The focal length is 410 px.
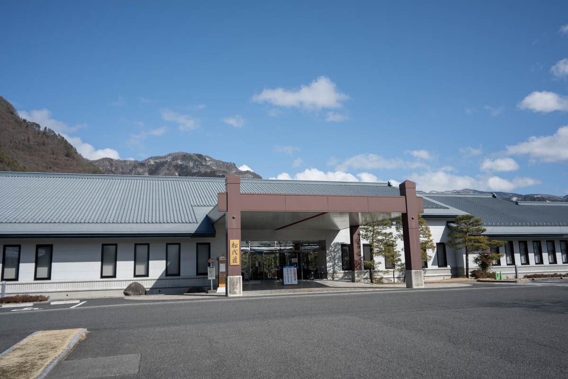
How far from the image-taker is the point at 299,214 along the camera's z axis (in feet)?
72.4

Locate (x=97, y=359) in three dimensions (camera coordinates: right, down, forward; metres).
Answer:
(-3.57, 3.25, 7.86)

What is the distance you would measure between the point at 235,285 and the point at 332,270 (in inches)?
489

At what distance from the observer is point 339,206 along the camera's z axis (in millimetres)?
21172

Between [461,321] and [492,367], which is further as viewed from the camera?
[461,321]

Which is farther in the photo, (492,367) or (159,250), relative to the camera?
(159,250)

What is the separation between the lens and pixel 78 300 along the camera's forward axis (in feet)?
69.3

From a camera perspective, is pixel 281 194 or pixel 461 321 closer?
pixel 461 321

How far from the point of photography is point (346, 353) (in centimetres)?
788

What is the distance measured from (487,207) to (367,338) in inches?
1348

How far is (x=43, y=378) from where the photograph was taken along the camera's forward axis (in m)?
6.59

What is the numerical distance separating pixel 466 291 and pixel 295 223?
35.5ft

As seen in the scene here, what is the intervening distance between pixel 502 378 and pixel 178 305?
12748 millimetres

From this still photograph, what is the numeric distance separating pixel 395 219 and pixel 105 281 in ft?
66.3

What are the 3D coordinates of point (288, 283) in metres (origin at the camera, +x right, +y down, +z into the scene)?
(0.27, 6.24, 27.31)

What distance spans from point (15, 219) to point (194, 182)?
14.1 metres

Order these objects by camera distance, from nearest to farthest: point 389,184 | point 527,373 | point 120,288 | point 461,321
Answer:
point 527,373 → point 461,321 → point 120,288 → point 389,184

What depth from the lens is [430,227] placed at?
1261 inches

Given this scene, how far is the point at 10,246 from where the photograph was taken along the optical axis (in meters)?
23.2

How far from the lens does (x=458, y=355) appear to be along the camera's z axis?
24.9 ft

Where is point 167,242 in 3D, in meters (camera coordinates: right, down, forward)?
(-7.17, 3.27, 25.27)

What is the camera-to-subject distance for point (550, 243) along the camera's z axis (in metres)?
35.1

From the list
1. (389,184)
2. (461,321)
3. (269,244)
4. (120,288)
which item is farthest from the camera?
(389,184)
